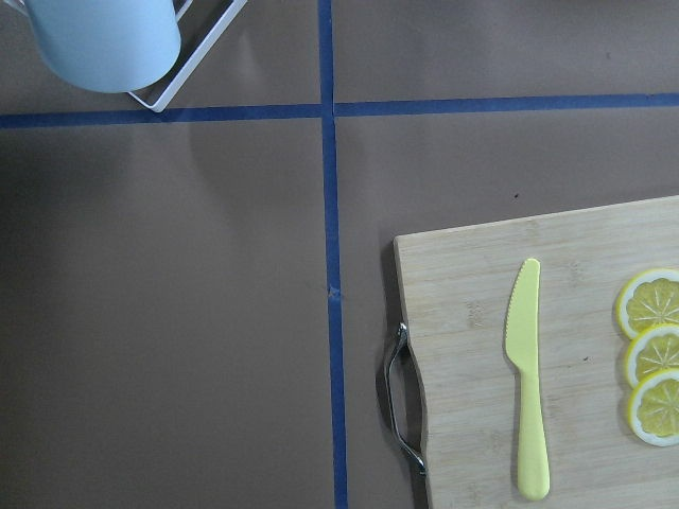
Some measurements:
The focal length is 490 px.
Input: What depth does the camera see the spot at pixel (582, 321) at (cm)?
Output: about 35.1 cm
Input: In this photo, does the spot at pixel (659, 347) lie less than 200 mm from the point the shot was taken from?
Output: no
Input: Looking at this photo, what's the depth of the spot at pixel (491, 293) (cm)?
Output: about 35.0 cm
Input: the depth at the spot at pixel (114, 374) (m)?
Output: about 0.362 m
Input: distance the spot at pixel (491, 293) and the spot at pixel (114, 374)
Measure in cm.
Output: about 28.1 cm
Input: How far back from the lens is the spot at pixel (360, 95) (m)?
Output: about 0.357 m
